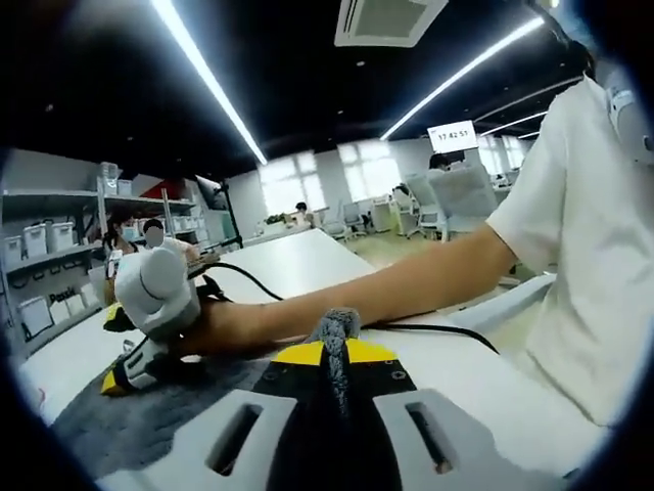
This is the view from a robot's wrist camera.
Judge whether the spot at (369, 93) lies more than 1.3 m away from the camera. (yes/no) yes
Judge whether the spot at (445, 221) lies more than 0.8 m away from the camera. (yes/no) yes
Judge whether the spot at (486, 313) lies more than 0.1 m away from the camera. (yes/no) yes
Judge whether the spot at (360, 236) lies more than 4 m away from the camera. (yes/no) yes
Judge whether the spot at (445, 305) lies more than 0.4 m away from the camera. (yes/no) no
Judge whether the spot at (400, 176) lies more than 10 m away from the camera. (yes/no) no
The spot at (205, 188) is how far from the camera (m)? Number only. 1.69
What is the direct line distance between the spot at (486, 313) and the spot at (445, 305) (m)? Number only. 0.13
